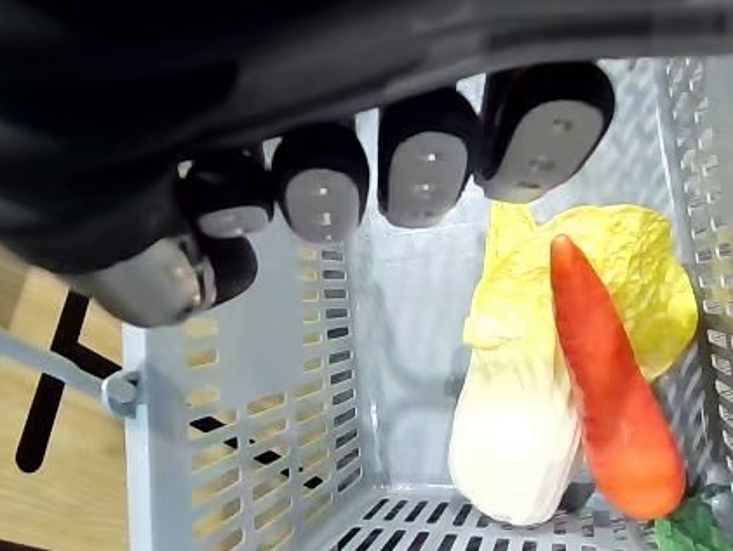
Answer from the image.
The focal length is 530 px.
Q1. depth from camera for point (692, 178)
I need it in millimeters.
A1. 266 millimeters

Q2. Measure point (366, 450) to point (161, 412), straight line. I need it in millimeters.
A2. 181 millimeters

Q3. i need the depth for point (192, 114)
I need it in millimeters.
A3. 58 millimeters

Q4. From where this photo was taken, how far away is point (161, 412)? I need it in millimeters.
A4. 205 millimeters

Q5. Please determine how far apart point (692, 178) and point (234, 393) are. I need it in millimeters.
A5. 242 millimeters

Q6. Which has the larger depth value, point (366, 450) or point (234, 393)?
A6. Point (366, 450)

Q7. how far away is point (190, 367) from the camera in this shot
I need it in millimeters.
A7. 222 millimeters

